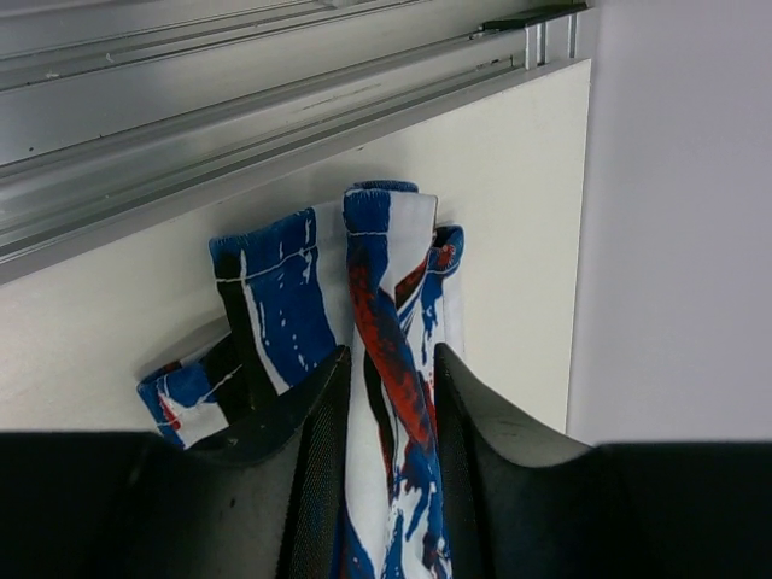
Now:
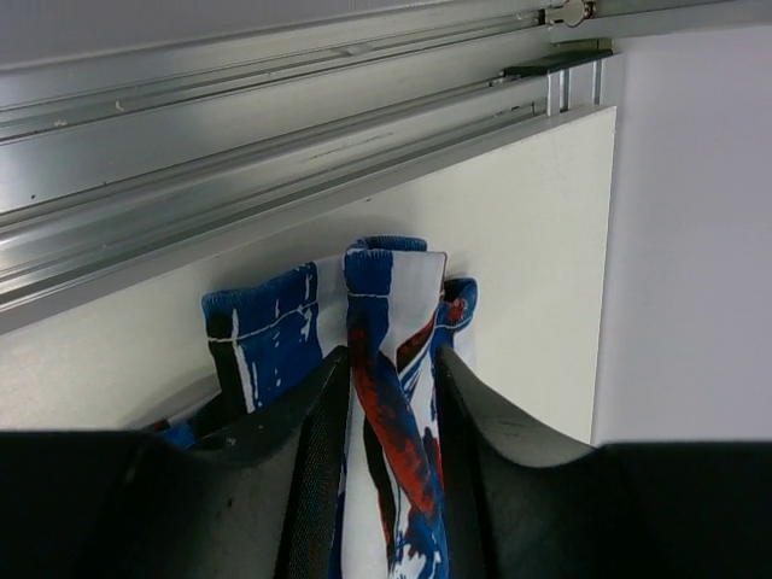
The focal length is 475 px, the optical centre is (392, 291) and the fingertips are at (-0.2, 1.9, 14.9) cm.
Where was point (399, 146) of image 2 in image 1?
[388, 98]
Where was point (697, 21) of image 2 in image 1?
out of view
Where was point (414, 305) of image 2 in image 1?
[410, 242]
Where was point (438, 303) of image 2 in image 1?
[430, 244]
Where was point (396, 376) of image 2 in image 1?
[394, 311]
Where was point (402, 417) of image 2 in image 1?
[400, 351]
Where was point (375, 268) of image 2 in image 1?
[374, 207]
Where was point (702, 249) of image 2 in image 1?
[670, 194]
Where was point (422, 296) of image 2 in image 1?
[418, 233]
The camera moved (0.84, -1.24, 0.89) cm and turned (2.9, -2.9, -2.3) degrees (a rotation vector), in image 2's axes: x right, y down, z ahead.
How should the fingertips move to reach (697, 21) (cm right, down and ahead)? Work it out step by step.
Same point in image 1: out of view, so can't triangulate
Depth by eye ≈ 22.7 cm
Right of the camera ≈ 14.8 cm
Down from the camera ≈ -13.1 cm
Offset = (right, down, depth) - fingertips = (14.8, -13.1, 22.7) - (-0.2, 1.9, 14.9) = (15.0, -15.0, 7.8) cm
Would closing now pinch that exact spot? no
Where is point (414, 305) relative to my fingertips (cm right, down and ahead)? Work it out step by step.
Same point in image 1: (410, 242)
Lens distortion: small
With the camera's turn undone = (410, 242) rotated by (-2.9, 2.9, 2.3) degrees = (435, 267)
Disparity in y = 267 - 305 = -38 px
Pixels from centre = 267 - 291 = -24 px
Depth = (focal length × move down - pixels from centre × move ahead) / disparity = (475 × (-1.24) - (-24) × 0.89) / (-38) = (-589 - (-21.36)) / (-38) = -567.64 / (-38) = 14.9 cm
Right of the camera = (x - centre x) × depth / focal length = (414 - 392) × 14.9 / 475 = 0.7 cm
Down from the camera = (y - centre y) × depth / focal length = (305 - 291) × 14.9 / 475 = 0.4 cm
Offset = (right, down, depth) - fingertips = (0.7, 0.4, 14.9) - (-0.2, 1.9, 14.9) = (0.9, -1.5, 0.0) cm
Would closing now pinch that exact spot? maybe
